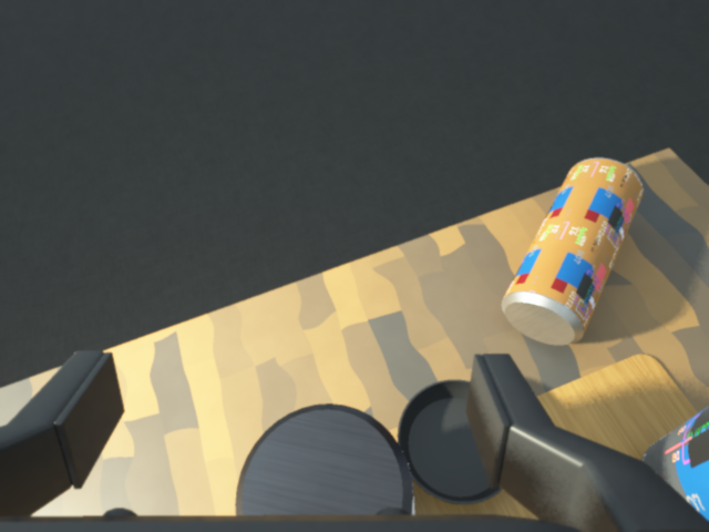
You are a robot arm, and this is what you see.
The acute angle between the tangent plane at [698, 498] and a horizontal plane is 90°.
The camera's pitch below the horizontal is 57°.
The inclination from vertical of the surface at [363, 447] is 90°.
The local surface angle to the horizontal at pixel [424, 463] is 0°.
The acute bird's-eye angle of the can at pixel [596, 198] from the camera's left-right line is 58°.
